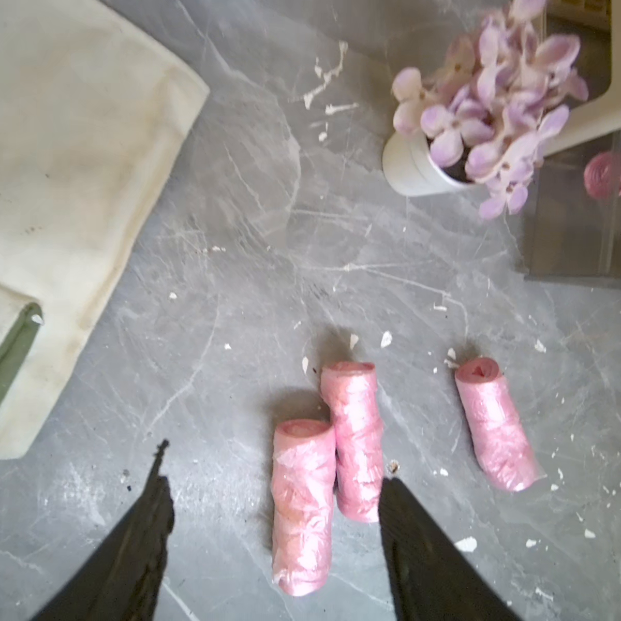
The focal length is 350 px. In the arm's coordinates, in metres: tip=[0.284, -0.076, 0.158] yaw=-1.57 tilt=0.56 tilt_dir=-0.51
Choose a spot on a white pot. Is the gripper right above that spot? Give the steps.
White pot: at (415, 175)
Going straight down, the gripper lands at: (207, 381)
Gap right in the image ≈ 0.143 m
Gap up in the image ≈ 0.135 m
Image right, in the arm's axes = (cos(yaw), sin(yaw)) = (cos(-1.57), sin(-1.57)) = (0.001, -1.000)
Image up, in the arm's axes = (-sin(yaw), cos(yaw)) = (1.000, 0.001)
Move = gap right × image right + gap up × image up = 0.143 × (0.001, -1.000) + 0.135 × (1.000, 0.001) = (0.135, -0.143) m
Target = tip + move = (0.284, -0.076) + (0.135, -0.143) = (0.419, -0.219) m
Length of the move = √(0.135² + (-0.143)²) = 0.197 m
Lined up (within 0.02 m)? 0.197 ≥ 0.02, so no
